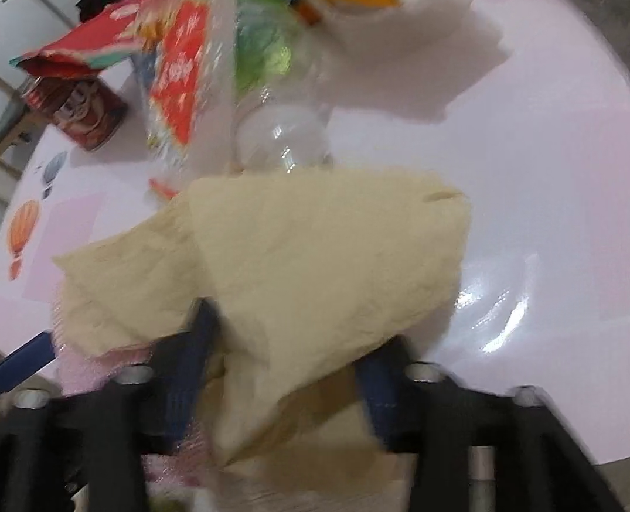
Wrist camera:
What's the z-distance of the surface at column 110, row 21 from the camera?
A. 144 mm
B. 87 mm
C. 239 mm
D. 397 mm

C

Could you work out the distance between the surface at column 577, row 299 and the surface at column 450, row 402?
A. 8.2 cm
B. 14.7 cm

A

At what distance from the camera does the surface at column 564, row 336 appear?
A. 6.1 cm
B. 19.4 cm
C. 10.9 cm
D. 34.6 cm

C

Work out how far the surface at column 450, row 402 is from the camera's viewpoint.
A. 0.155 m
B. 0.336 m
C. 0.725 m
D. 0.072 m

D

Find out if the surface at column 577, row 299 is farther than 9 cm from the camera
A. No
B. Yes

B

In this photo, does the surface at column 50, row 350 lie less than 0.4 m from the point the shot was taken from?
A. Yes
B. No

A

